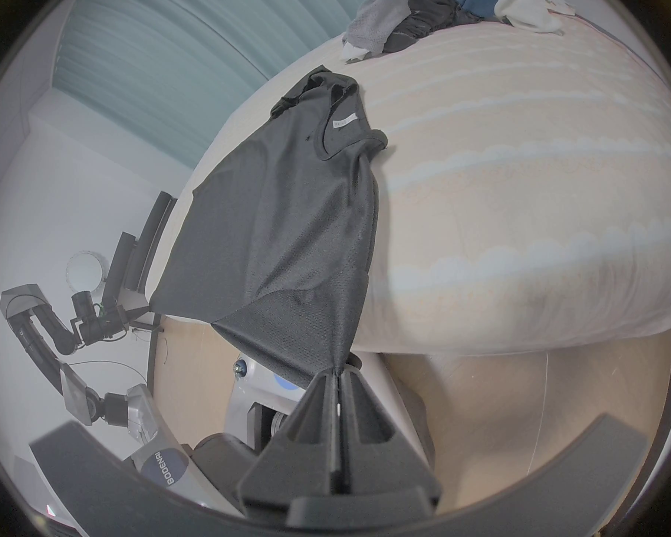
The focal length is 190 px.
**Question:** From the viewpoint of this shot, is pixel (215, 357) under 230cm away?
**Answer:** Yes.

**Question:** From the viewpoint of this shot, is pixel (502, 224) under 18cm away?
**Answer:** Yes.

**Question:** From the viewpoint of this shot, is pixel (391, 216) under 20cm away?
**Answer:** Yes.

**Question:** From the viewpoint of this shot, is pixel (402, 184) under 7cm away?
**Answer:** No.

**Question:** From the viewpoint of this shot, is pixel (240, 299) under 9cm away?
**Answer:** No.

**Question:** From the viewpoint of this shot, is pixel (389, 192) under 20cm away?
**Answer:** Yes.

